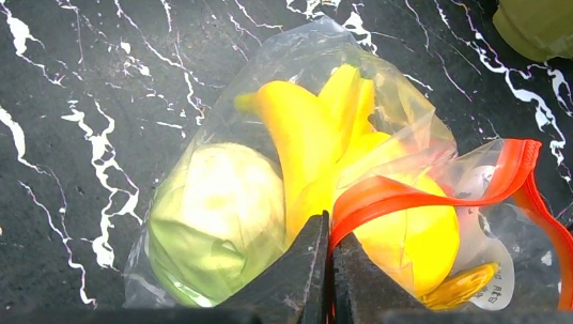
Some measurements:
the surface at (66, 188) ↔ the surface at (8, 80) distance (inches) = 3.3
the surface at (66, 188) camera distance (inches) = 12.6
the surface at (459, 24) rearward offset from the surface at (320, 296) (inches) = 12.9
